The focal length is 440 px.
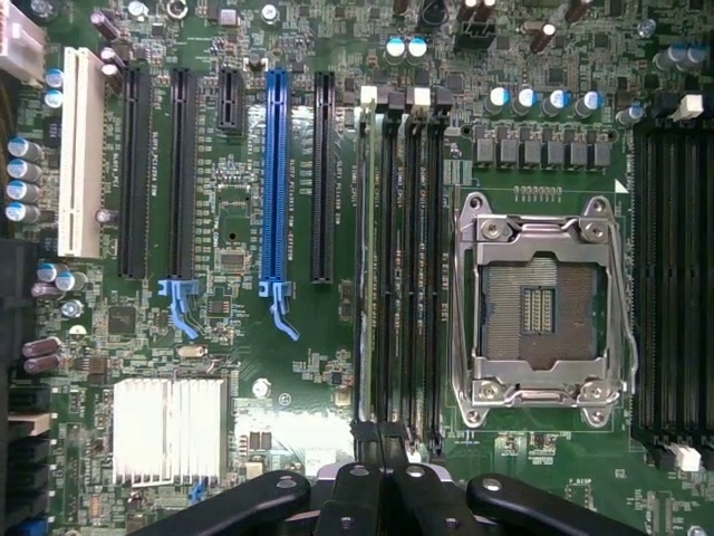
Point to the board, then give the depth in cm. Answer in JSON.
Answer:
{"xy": [301, 367], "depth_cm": 19.4}

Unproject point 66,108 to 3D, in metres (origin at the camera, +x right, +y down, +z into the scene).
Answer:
(-0.120, -0.068, 0.180)

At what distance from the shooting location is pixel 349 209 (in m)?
0.196

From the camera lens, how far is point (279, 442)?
0.193m

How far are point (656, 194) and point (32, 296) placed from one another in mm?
279

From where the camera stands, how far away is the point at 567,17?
19.9 centimetres

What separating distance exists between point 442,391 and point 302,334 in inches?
2.63

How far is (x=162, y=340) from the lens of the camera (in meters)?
0.193

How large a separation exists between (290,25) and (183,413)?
17.7 cm

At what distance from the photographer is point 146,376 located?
0.192 m

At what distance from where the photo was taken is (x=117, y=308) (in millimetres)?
193

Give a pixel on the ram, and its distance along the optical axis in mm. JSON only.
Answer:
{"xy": [364, 268], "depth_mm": 195}

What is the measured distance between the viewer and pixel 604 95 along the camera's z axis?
0.657 ft

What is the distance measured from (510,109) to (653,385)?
0.141 metres

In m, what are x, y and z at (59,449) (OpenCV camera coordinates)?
(-0.130, 0.077, 0.191)

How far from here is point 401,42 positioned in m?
0.190
